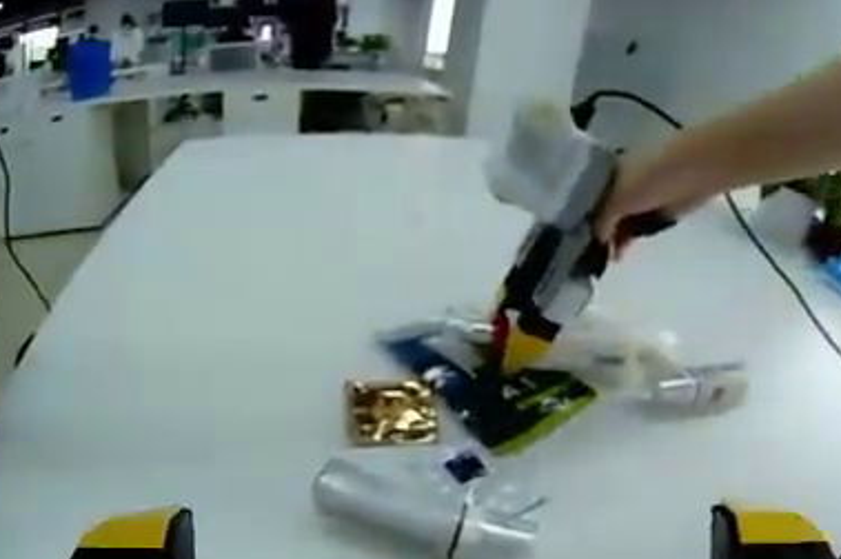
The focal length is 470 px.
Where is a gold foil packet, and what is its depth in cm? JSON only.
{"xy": [389, 411], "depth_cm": 32.3}
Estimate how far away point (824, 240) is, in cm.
83.7
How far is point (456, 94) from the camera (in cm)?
279.4
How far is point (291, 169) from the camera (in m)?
0.795
